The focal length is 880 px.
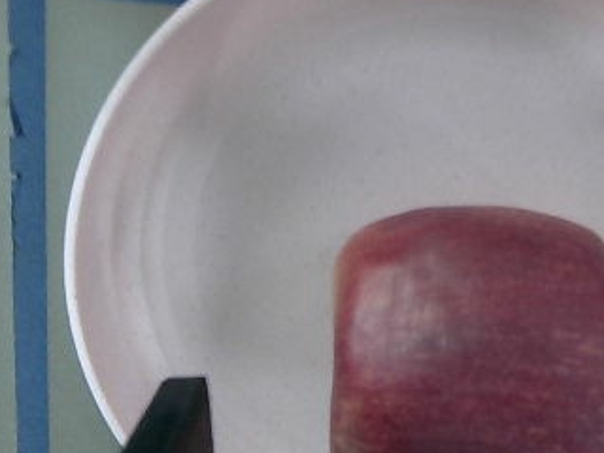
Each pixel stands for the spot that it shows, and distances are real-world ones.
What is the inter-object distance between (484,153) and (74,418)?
0.15 m

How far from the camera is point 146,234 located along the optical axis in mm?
241

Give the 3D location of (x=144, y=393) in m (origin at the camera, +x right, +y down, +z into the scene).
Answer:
(-0.043, 0.046, 0.251)

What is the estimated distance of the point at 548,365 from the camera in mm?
172

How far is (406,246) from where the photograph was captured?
0.19 meters

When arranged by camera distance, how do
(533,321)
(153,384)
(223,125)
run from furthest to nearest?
(153,384) > (223,125) > (533,321)

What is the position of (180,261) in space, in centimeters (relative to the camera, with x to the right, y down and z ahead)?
(-3.3, 0.9, 24.6)

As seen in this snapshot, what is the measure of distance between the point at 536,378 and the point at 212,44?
0.358 feet

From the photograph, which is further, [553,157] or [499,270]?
[553,157]

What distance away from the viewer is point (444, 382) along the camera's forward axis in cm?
17.5

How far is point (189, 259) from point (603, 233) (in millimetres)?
113

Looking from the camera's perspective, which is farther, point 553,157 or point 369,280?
point 553,157

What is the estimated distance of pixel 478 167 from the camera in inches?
9.08

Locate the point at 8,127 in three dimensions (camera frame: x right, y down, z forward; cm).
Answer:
(-8.0, -2.7, 25.2)

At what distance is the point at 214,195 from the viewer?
9.45 inches

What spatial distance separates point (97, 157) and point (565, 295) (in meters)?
0.12

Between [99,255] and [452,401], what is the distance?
105 millimetres

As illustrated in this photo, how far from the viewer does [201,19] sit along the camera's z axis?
0.21 metres

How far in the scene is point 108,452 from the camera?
0.28 meters

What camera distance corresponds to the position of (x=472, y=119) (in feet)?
0.74

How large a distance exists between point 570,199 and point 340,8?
79 millimetres

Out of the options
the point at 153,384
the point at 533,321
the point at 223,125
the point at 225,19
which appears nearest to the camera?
the point at 533,321
